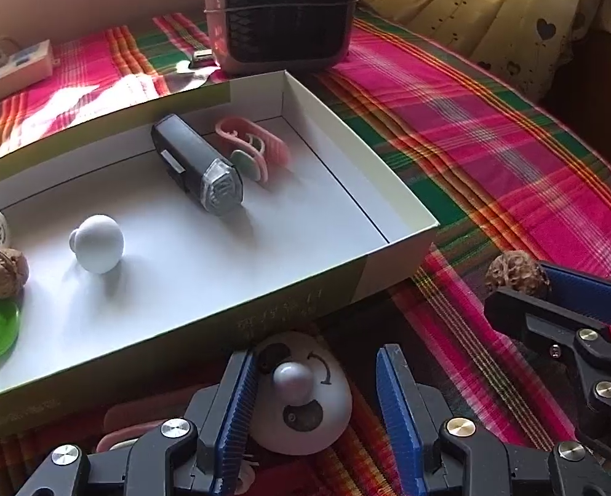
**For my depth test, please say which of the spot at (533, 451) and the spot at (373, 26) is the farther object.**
spot at (373, 26)

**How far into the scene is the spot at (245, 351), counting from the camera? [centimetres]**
11.3

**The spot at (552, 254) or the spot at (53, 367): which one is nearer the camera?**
spot at (53, 367)

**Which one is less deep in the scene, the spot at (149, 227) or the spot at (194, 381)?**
spot at (194, 381)

